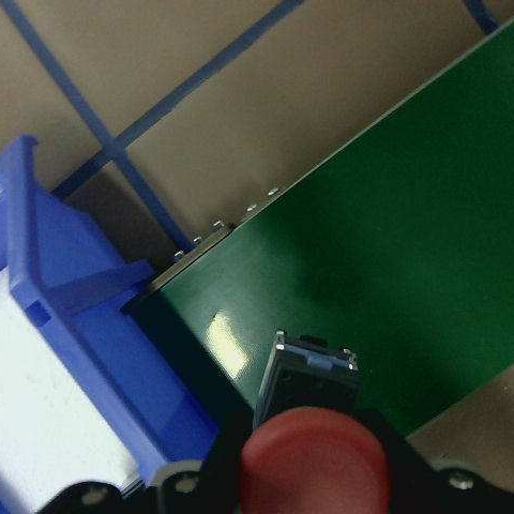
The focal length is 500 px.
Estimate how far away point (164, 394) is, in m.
0.253
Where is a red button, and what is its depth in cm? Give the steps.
Pixel: (311, 460)
Opposite edges: (241, 460), (386, 460)
Apparent size = 386 - 241 = 145 px
Real size ≈ 3.5 cm
Distance from the camera = focal length * real size / apparent size = 500 * 3.5 / 145 = 12.1 cm
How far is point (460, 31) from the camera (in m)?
0.305
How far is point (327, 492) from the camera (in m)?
0.117
